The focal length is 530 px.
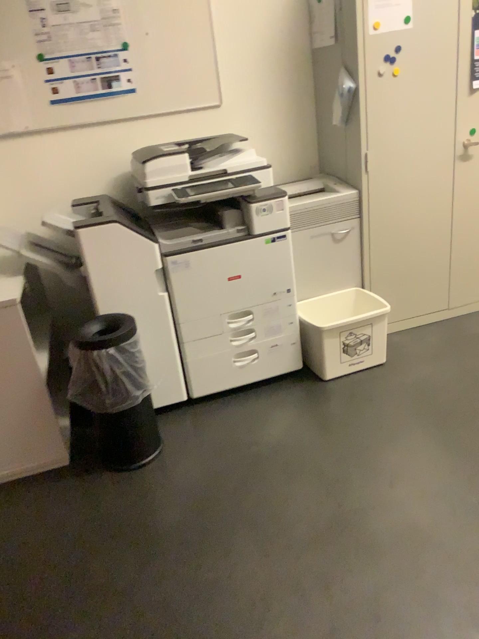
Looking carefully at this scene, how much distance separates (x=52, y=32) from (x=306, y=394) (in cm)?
202

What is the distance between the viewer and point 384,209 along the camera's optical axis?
264 centimetres

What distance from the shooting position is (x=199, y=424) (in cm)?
239

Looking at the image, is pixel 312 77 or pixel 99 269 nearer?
pixel 99 269

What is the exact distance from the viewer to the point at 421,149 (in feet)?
8.42

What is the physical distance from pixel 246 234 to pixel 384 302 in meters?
0.97

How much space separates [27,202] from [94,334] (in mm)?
988

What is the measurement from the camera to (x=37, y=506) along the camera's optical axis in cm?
204

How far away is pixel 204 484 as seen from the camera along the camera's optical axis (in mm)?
2021

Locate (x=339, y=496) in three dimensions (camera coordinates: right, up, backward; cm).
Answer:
(36, -66, -188)

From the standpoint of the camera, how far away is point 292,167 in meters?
2.93

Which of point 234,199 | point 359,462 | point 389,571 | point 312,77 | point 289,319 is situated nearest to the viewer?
point 389,571

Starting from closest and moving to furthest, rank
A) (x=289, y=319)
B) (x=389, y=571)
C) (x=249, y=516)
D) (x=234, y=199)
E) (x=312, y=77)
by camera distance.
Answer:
(x=389, y=571) < (x=249, y=516) < (x=234, y=199) < (x=289, y=319) < (x=312, y=77)

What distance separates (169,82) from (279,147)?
0.67 meters

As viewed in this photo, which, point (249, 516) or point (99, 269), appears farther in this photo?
point (99, 269)

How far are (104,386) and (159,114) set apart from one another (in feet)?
4.72

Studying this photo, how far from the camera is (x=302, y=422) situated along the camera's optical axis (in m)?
2.31

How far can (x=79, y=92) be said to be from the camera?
8.19ft

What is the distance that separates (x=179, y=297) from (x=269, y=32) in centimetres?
145

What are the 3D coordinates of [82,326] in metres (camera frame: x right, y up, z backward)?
(-0.64, -0.06, -2.16)

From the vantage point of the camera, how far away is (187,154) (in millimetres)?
2318

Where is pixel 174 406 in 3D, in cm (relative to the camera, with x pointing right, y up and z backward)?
(-30, -45, -250)

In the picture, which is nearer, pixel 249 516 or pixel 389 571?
pixel 389 571
